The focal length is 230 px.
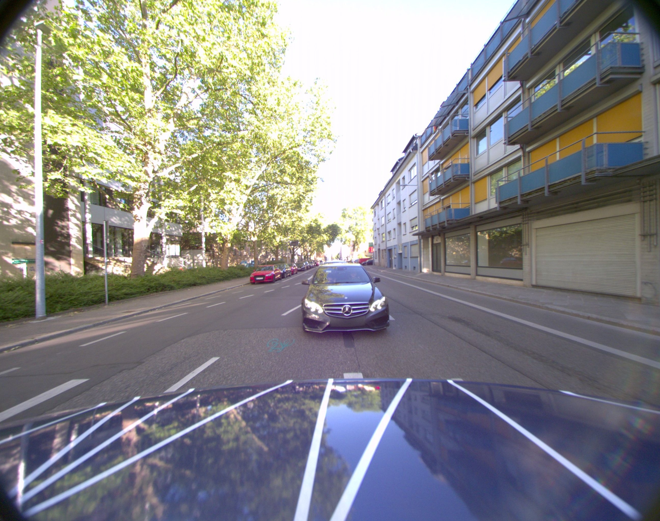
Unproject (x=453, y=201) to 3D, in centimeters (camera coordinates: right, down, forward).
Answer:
(879, -445, 1674)

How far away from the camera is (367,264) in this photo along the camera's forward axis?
52.4 meters

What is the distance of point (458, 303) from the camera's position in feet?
28.7

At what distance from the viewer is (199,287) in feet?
49.3

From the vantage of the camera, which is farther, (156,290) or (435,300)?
(156,290)

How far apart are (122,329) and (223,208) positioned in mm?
12154

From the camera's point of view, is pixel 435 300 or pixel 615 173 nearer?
pixel 615 173

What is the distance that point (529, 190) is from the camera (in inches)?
336

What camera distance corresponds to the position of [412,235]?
83.3ft

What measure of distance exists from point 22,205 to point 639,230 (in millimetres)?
26235

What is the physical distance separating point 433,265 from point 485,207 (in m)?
7.81

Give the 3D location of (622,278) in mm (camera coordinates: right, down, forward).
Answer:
(8816, 456, 7005)

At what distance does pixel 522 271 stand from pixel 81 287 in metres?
18.7

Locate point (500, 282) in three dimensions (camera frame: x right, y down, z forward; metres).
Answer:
(8.89, 1.01, 12.18)

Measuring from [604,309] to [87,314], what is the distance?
16.3 m

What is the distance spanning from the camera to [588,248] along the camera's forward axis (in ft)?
26.2

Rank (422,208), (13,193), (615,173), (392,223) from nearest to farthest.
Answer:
(615,173) → (13,193) → (422,208) → (392,223)

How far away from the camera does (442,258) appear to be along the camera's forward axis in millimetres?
18393

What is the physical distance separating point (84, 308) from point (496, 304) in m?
14.7

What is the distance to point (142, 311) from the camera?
28.0ft

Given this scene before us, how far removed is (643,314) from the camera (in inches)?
235

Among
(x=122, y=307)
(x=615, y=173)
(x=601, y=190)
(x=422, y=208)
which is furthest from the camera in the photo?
(x=422, y=208)

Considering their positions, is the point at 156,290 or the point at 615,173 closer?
the point at 615,173
